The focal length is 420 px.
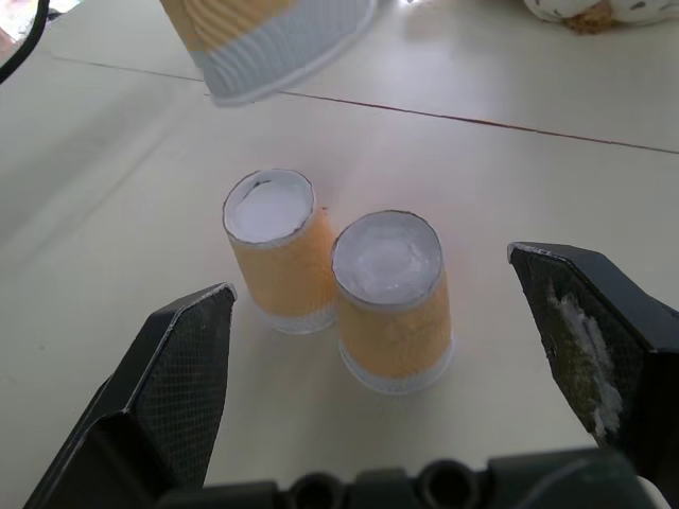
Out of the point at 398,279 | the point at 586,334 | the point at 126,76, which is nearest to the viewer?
the point at 586,334

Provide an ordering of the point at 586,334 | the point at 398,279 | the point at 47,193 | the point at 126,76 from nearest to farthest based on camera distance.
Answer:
the point at 586,334 < the point at 398,279 < the point at 47,193 < the point at 126,76

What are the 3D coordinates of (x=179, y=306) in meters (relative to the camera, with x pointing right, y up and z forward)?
(-0.029, -0.010, 0.080)

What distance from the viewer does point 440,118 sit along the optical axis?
1.214 ft

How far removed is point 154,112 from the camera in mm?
425

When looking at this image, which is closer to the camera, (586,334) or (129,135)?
(586,334)

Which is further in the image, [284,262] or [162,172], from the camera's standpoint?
[162,172]

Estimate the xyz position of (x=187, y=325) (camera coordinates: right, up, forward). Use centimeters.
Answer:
(-2.7, -1.3, 7.8)

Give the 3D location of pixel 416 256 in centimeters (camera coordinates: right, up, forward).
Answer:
(3.6, -0.1, 18.4)

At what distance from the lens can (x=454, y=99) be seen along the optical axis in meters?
0.38

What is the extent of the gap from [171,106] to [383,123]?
0.724 feet

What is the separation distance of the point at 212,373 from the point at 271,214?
0.424 ft

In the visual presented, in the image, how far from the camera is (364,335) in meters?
0.19

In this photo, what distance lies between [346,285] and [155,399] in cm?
11.7

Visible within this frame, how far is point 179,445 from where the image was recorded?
0.220 feet

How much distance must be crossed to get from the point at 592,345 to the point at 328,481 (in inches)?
1.87

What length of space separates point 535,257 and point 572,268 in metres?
0.01

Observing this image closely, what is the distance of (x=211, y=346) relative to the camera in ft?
0.29

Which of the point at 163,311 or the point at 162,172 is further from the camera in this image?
the point at 162,172

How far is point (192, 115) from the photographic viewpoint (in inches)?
16.36

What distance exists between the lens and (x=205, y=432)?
7.7 centimetres

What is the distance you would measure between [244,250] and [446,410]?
135 mm

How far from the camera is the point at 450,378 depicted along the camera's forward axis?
232mm
